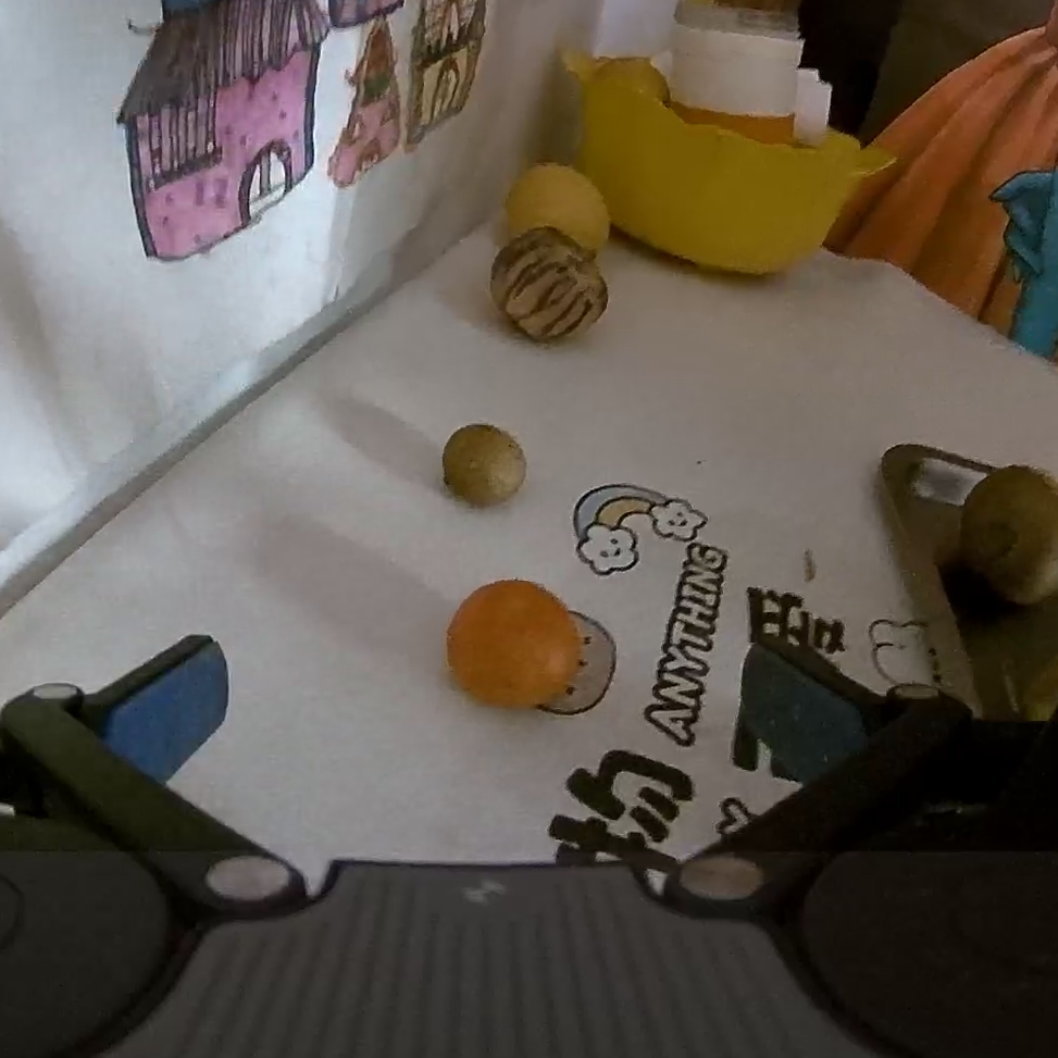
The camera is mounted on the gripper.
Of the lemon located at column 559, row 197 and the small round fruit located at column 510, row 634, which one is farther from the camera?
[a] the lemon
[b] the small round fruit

[a]

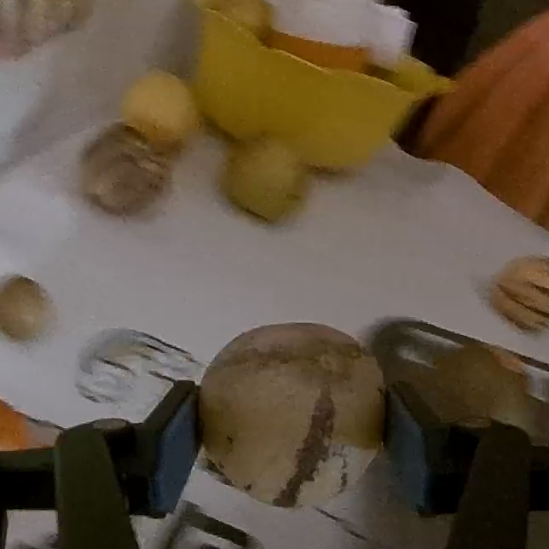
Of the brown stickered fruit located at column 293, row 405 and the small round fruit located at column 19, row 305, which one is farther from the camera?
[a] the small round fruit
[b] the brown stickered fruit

[a]

